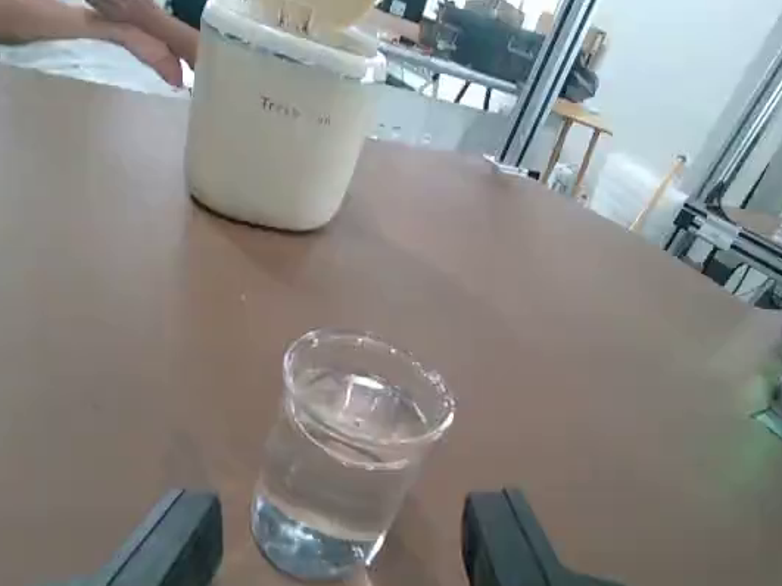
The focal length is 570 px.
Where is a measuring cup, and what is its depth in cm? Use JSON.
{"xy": [349, 455], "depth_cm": 17.1}
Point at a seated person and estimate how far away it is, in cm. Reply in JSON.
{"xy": [84, 6], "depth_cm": 107.2}
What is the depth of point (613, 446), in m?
0.334
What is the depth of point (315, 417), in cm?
17.1
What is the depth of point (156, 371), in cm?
26.4
